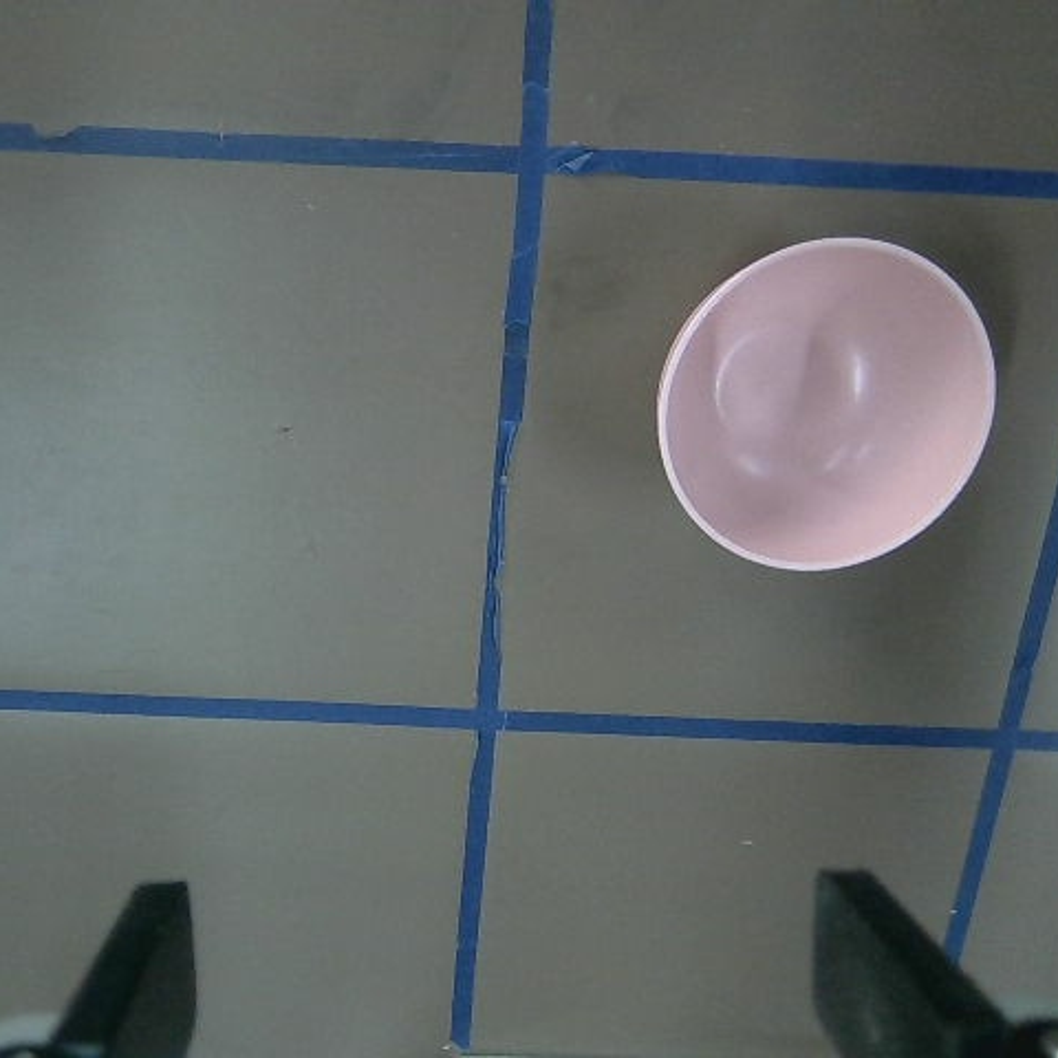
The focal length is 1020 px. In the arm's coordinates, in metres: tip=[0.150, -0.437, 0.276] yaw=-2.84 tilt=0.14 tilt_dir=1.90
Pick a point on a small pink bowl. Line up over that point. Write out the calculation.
Small pink bowl: pixel (825, 402)
Going straight down, the gripper lands at: (450, 512)
Gap right in the picture ≈ 0.150 m
Gap up in the picture ≈ 0.044 m
Picture right, in the arm's axes = (cos(yaw), sin(yaw)) = (cos(-2.84), sin(-2.84)) = (-0.955, -0.297)
Picture up, in the arm's axes = (-sin(yaw), cos(yaw)) = (0.297, -0.955)
Move = gap right * picture right + gap up * picture up = 0.150 * (-0.955, -0.297) + 0.044 * (0.297, -0.955) = (-0.130, -0.087) m
New position = tip + move = (0.150, -0.437) + (-0.130, -0.087) = (0.020, -0.524) m
Distance to move = sqrt((-0.130)^2 + (-0.087)^2) = 0.156 m
Lined up to begin with (within 0.02 m)? 0.156 >= 0.02, so no
